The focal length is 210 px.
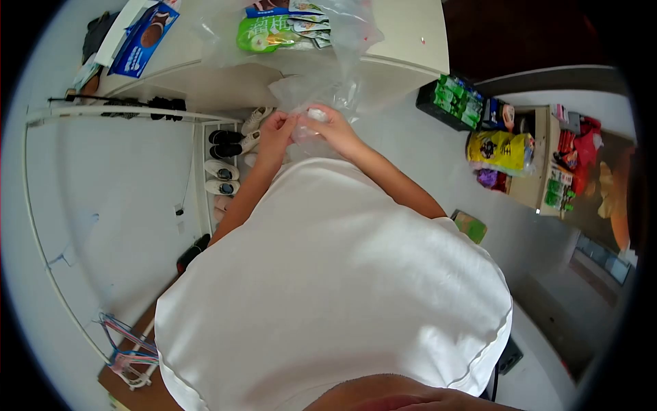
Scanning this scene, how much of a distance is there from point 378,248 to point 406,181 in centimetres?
22.4

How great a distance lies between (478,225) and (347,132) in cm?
167.5

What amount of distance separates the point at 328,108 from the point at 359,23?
7.80 inches

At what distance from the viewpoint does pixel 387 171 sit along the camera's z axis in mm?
405

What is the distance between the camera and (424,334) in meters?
0.145

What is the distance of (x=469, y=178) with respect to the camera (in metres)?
1.411

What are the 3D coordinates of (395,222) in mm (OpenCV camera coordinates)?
(94, 26, 255)

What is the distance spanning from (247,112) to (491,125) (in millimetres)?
1738

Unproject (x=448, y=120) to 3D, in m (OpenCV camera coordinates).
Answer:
(0.946, -0.599, 1.270)

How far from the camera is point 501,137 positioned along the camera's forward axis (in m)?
0.998

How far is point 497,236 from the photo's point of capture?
1398 millimetres

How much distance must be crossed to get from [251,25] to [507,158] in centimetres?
152.2

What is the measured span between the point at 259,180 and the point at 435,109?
4.568ft

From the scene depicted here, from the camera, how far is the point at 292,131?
414mm

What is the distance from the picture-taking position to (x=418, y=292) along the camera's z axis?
194 mm

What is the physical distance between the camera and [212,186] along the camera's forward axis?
1.352 metres

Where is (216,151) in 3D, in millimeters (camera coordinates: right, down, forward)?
(-712, -341, 1283)

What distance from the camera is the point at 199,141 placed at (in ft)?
4.536
